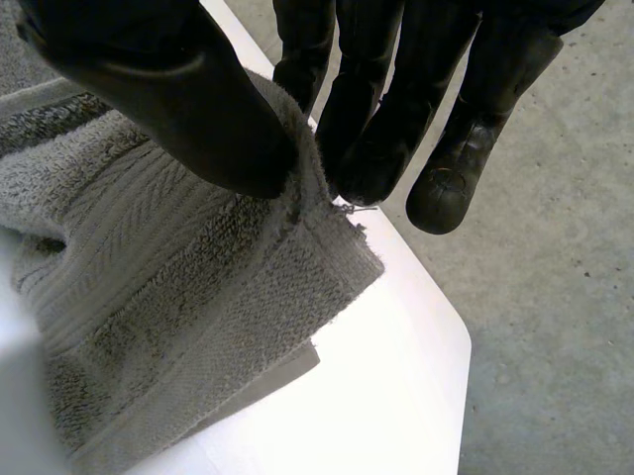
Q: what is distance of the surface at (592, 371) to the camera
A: 25.2 in
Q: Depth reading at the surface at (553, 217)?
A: 23.8 in
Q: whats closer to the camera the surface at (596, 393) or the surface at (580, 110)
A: the surface at (580, 110)
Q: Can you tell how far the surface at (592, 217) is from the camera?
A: 22.9 in
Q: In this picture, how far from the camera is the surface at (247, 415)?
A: 10.7 in
